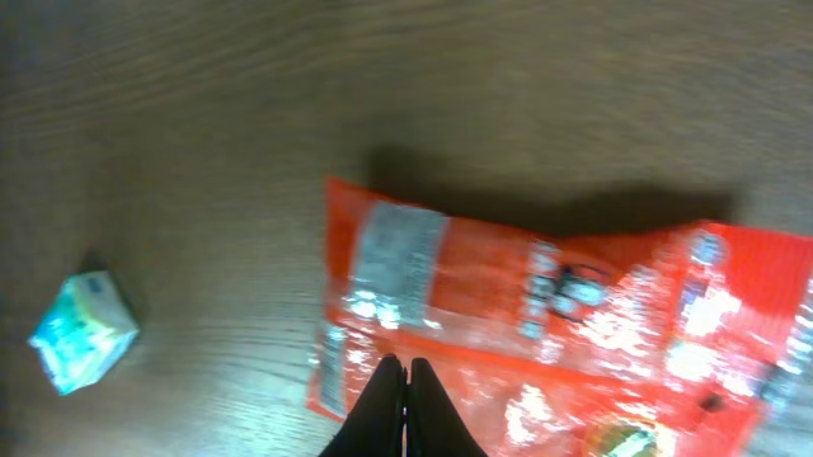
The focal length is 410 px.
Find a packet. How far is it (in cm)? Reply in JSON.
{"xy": [85, 331], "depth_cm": 26.1}
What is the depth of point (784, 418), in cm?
13.4
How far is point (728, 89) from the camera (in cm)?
13.0
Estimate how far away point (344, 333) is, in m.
0.162
